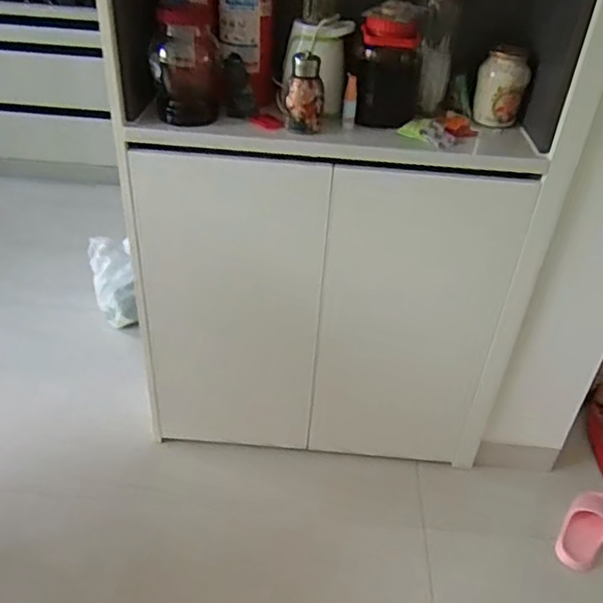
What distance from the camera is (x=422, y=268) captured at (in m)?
1.369

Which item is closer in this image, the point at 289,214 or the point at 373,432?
the point at 289,214

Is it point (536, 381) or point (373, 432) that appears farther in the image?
point (373, 432)

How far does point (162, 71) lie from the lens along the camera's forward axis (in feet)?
3.729

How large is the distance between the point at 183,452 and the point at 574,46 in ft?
4.103

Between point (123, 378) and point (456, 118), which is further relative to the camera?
point (123, 378)

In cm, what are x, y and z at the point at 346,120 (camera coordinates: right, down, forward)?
(8.8, -35.6, 118.5)

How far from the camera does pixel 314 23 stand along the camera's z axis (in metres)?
1.175

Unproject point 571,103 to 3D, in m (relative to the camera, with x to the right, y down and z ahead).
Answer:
(0.481, -0.354, 1.073)

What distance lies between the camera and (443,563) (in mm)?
1388

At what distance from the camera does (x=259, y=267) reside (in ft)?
4.252

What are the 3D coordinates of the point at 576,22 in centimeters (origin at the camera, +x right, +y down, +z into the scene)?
(47.1, -47.8, 102.9)

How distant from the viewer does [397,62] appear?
1.176m

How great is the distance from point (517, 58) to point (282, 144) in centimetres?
49.0

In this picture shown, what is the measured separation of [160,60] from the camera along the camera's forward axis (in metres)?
1.124

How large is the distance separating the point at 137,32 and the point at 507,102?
74.8cm

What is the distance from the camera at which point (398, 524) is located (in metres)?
1.465

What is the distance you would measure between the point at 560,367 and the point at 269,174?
31.90 inches

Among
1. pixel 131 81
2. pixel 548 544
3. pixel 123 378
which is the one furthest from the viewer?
pixel 123 378

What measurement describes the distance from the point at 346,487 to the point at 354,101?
0.945m

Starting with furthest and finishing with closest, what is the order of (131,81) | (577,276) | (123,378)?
1. (123,378)
2. (577,276)
3. (131,81)

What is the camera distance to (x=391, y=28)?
112.9 cm

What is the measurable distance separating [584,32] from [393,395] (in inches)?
35.66
